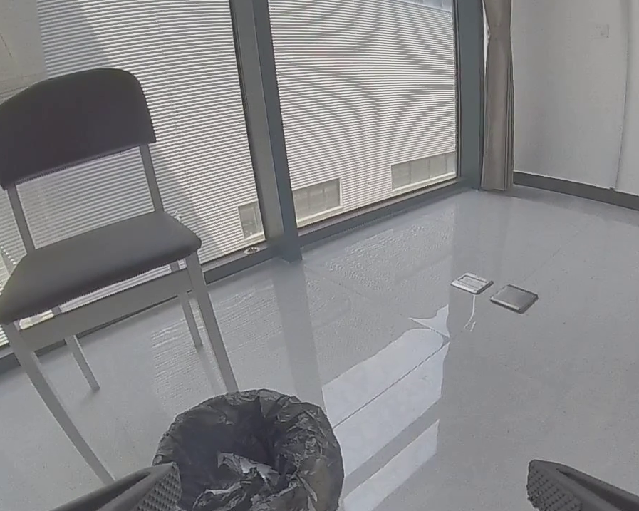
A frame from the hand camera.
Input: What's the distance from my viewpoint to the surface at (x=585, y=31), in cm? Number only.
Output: 169.4
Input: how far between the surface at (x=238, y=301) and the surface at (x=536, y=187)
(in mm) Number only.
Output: 2121
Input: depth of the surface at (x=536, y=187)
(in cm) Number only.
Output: 227.9
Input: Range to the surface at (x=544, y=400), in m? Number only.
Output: 0.718
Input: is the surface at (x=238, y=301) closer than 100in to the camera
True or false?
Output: True.
